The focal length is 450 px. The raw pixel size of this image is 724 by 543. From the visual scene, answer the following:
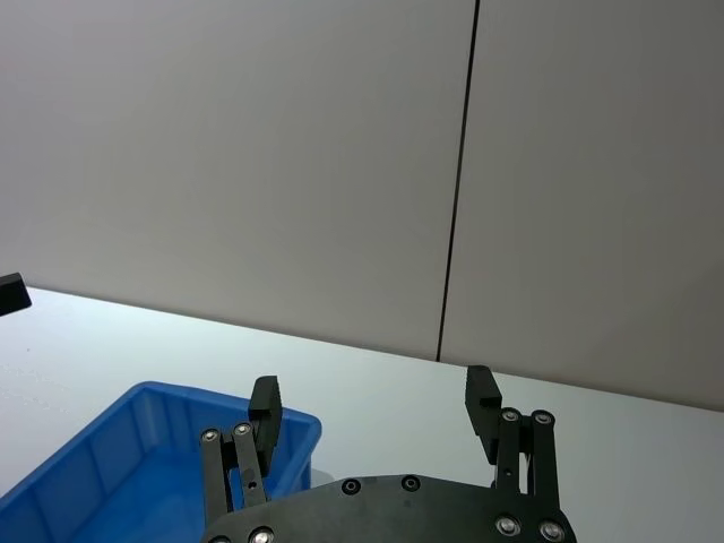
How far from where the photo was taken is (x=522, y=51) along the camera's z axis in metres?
0.422

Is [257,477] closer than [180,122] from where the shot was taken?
Yes

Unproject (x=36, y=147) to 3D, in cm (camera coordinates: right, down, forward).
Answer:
(-46.0, -17.7, 62.7)

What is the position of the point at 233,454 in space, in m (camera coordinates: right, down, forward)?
(-0.041, 0.060, 0.145)

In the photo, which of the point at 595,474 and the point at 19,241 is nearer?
the point at 595,474

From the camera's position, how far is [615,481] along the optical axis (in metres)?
0.394

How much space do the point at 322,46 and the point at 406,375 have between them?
0.382 meters

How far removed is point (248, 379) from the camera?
0.522 meters

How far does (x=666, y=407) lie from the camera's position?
48.6cm

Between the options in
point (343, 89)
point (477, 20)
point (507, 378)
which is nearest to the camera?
point (477, 20)

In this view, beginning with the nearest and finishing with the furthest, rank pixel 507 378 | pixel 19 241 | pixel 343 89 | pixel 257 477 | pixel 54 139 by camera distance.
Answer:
1. pixel 257 477
2. pixel 343 89
3. pixel 507 378
4. pixel 54 139
5. pixel 19 241

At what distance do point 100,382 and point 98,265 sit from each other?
0.787ft

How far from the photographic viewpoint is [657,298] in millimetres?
465

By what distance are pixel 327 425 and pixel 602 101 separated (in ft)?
1.360

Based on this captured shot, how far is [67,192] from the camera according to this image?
2.110 ft

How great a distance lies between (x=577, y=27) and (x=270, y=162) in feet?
1.141

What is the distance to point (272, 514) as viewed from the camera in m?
0.106

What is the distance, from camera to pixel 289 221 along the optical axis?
56.3 centimetres

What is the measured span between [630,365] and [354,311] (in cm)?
32.9

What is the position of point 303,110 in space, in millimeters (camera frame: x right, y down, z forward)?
(-64, -184, 505)

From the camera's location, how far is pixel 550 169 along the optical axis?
45.1cm

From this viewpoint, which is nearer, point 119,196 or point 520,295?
point 520,295

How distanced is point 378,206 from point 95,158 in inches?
15.86
